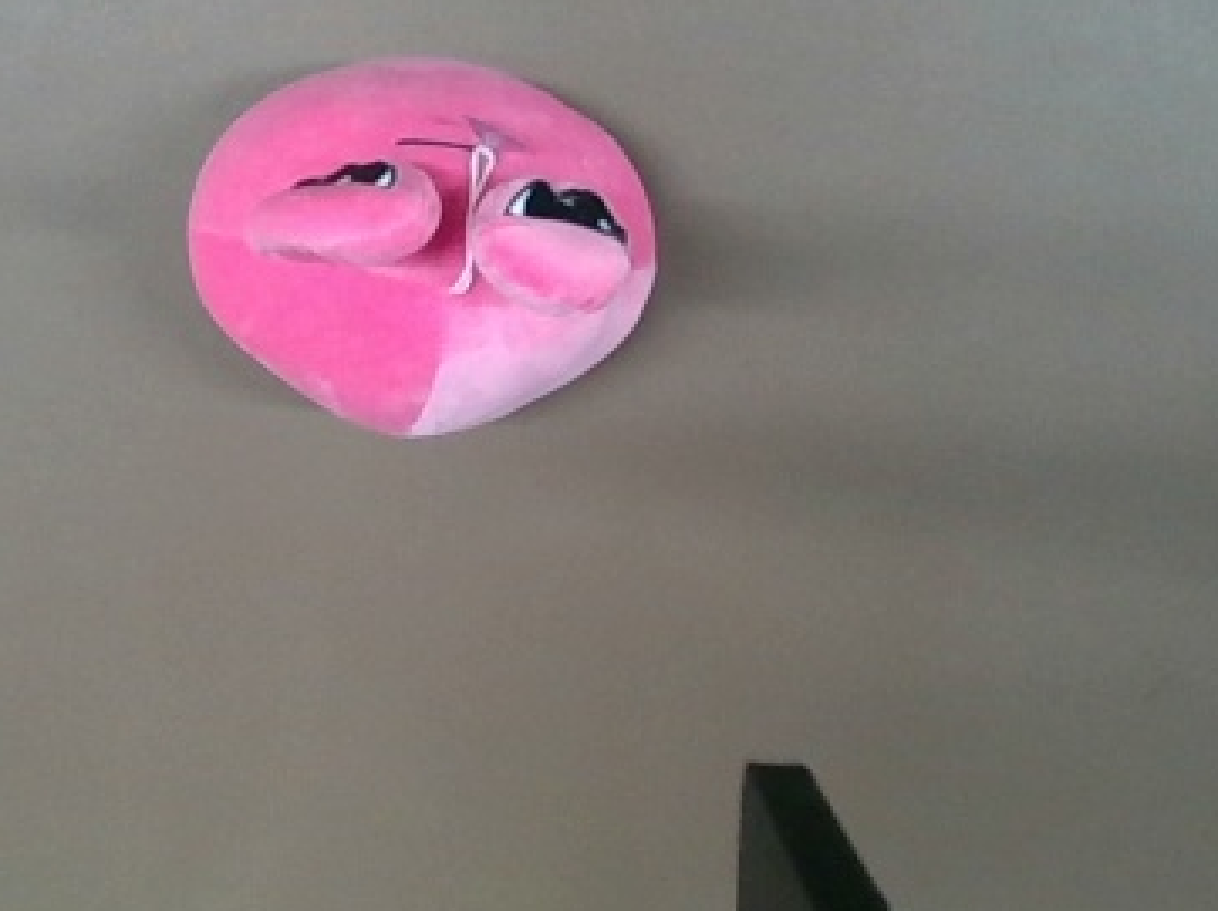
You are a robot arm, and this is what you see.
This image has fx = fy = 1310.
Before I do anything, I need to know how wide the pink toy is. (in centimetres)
17.2

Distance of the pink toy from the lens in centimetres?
41.6

